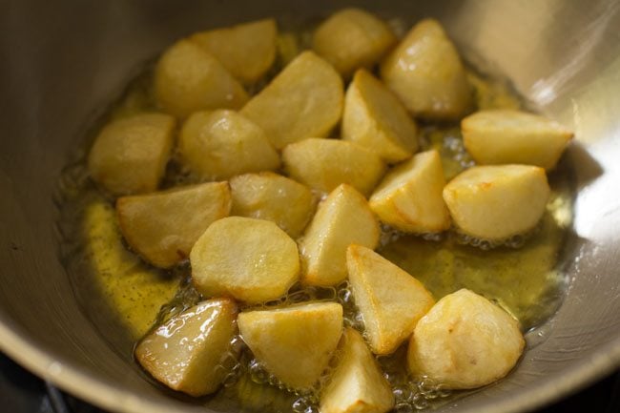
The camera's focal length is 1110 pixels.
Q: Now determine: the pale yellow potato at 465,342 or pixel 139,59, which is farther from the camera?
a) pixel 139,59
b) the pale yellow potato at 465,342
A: a) pixel 139,59
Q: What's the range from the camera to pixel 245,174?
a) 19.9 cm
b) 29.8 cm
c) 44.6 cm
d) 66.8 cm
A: c) 44.6 cm
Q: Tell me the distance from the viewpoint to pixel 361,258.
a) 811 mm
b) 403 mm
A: b) 403 mm
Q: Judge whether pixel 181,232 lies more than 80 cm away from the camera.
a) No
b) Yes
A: a) No
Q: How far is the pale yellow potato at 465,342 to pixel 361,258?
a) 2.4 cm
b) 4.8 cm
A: b) 4.8 cm
